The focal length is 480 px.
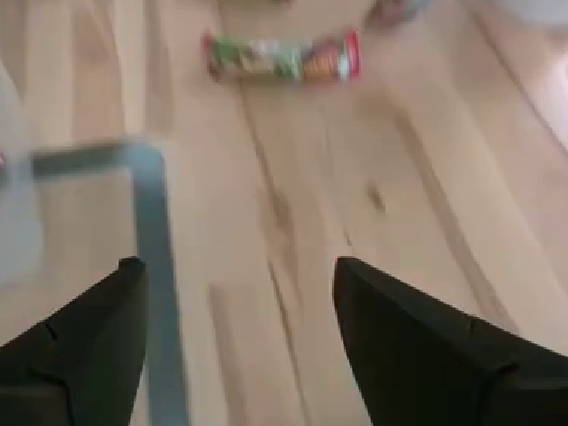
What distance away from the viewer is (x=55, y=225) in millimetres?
334

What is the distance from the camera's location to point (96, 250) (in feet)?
1.07

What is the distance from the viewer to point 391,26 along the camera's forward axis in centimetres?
43.9

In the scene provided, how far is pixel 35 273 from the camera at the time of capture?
1.039 feet

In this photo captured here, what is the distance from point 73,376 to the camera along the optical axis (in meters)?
0.06

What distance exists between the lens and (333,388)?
296 mm

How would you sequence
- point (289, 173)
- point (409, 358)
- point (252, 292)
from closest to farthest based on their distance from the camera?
point (409, 358)
point (252, 292)
point (289, 173)

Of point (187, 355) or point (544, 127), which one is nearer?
point (187, 355)

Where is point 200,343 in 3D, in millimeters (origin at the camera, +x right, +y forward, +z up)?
(-53, 302, -82)

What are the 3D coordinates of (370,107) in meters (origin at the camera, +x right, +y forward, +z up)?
(0.066, 0.395, 0.083)

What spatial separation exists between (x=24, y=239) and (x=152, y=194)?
98 mm

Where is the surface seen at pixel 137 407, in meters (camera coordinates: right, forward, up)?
(-0.088, 0.282, -0.117)

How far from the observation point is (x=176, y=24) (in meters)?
0.43

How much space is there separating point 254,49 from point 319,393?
26.2 centimetres

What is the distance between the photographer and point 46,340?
0.07m

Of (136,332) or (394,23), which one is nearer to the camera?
(136,332)

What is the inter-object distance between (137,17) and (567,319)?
0.41 meters

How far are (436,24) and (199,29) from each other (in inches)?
8.15

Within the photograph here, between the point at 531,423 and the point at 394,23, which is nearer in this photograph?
the point at 531,423

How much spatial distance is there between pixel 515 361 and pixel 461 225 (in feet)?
0.97

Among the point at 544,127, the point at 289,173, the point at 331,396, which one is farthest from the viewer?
the point at 544,127

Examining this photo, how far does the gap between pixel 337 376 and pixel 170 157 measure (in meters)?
0.20

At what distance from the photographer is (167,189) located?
35.3 centimetres
